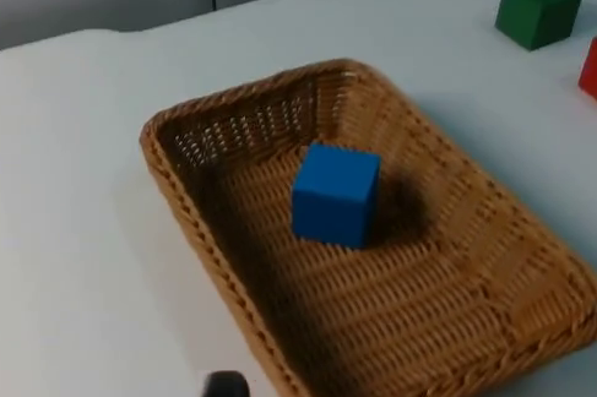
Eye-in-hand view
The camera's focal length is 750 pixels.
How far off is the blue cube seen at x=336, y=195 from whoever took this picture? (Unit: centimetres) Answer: 50.4 centimetres, roughly.
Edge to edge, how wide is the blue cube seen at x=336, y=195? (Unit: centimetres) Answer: 5.5 centimetres, roughly.
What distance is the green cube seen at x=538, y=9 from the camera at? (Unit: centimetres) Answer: Roughly 68.2 centimetres.
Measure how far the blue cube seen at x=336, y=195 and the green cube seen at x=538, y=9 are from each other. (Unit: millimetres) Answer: Just about 322 millimetres.
